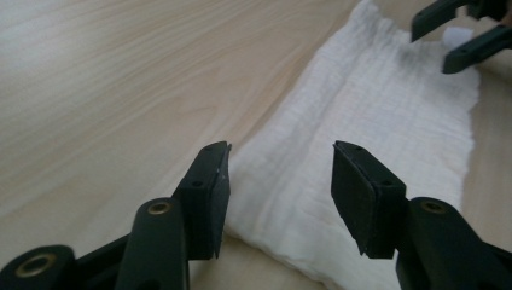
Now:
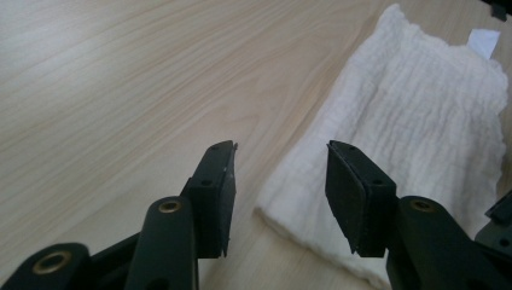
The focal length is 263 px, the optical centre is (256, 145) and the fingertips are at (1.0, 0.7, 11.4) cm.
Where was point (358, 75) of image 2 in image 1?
[324, 66]
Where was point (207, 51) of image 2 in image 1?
[165, 38]
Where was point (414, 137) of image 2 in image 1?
[381, 131]
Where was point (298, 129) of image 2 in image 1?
[256, 122]
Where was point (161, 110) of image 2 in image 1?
[107, 99]
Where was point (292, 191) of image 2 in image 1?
[241, 187]
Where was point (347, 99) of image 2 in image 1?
[310, 91]
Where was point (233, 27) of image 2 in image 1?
[197, 15]
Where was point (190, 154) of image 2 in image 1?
[135, 147]
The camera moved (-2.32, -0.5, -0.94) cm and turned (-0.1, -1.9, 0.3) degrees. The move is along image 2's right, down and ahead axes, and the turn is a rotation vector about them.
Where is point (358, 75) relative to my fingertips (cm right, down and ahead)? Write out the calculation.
Match in image 1: (324, 66)
Lens distortion: small
Corrected for the turn = (324, 66) rotated by (0.1, 1.9, -0.3) degrees = (333, 64)
Shift in x = 333 - 358 = -25 px
Pixels from centre = 333 - 256 = 77 px
Depth = (focal length * move right - pixels from centre * move ahead) / shift = (263 * (-2.32) - 77 * (-0.94)) / (-25) = (-610.16 - (-72.38)) / (-25) = -537.78 / (-25) = 21.5 cm
Right of the camera = (x - centre x) * depth / focal length = (358 - 256) * 21.5 / 263 = 8.3 cm
Down from the camera = (y - centre y) * depth / focal length = (75 - 145) * 21.5 / 263 = -5.7 cm
Offset = (right, down, depth) - fingertips = (8.3, -5.7, 21.5) - (1.0, 0.7, 11.4) = (7.3, -6.4, 10.1) cm
Would the fingertips close on that exact spot? no
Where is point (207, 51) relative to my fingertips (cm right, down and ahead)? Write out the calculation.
Match in image 1: (165, 38)
Lens distortion: small
Corrected for the turn = (165, 38) rotated by (0.1, 1.9, -0.3) degrees = (174, 39)
Shift in x = 174 - 207 = -33 px
Pixels from centre = 174 - 256 = -82 px
Depth = (focal length * move right - pixels from centre * move ahead) / shift = (263 * (-2.32) - (-82) * (-0.94)) / (-33) = (-610.16 - 77.08) / (-33) = -687.24 / (-33) = 20.8 cm
Right of the camera = (x - centre x) * depth / focal length = (207 - 256) * 20.8 / 263 = -3.9 cm
Down from the camera = (y - centre y) * depth / focal length = (51 - 145) * 20.8 / 263 = -7.4 cm
Offset = (right, down, depth) - fingertips = (-3.9, -7.4, 20.8) - (1.0, 0.7, 11.4) = (-4.9, -8.1, 9.4) cm
Would the fingertips close on that exact spot? no
